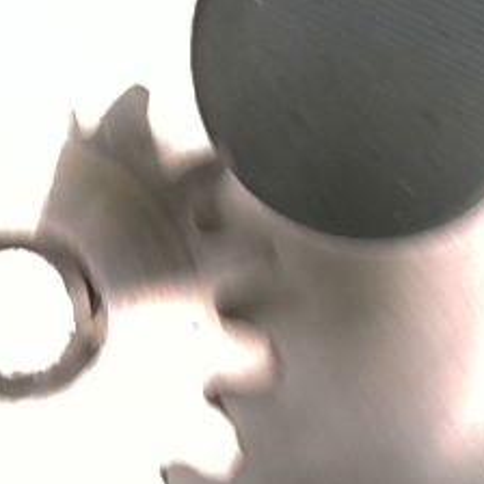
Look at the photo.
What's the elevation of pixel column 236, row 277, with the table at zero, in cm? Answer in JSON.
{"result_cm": 4.3}
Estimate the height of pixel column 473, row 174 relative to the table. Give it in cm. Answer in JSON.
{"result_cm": 0.0}
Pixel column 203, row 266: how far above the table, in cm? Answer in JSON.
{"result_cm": 4.4}
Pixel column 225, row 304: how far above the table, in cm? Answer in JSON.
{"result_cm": 4.4}
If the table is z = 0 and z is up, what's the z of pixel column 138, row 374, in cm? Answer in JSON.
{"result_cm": 4.6}
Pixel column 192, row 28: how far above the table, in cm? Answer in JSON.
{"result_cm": 0.0}
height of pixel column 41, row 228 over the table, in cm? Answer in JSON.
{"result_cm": 4.4}
